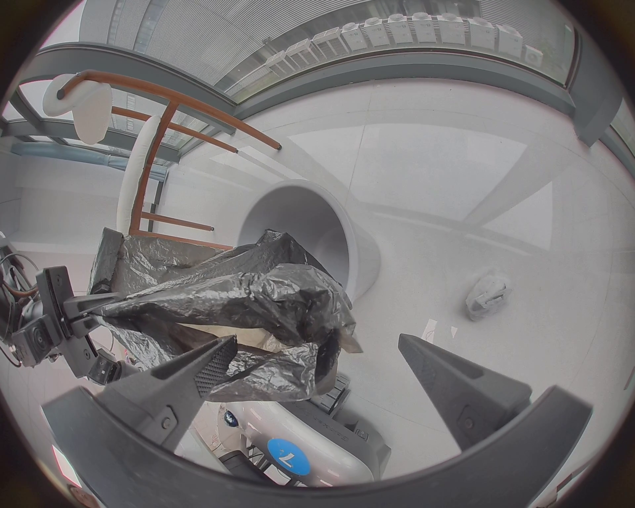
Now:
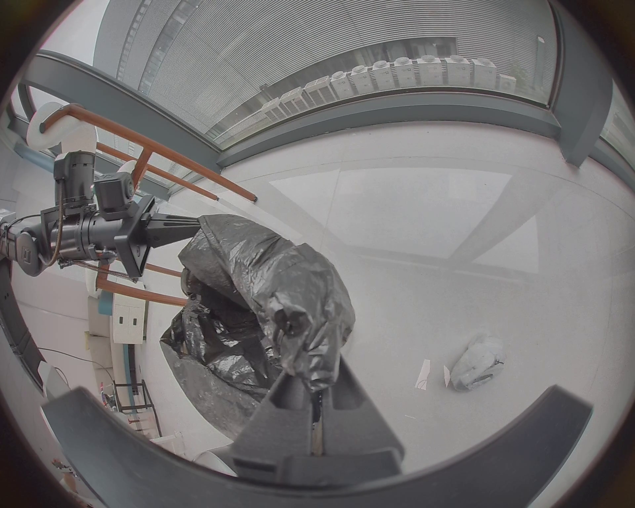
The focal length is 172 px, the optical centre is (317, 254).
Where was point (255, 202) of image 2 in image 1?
[279, 152]
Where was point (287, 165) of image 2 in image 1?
[311, 114]
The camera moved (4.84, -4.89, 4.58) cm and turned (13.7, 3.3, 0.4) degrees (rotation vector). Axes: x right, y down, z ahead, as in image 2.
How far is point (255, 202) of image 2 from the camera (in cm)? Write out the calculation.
Same point in image 1: (279, 152)
Lens distortion: too large to triangulate
Estimated depth ≈ 58.9 cm
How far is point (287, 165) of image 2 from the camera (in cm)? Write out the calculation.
Same point in image 1: (311, 114)
Lens distortion: too large to triangulate
Estimated depth ≈ 55.3 cm
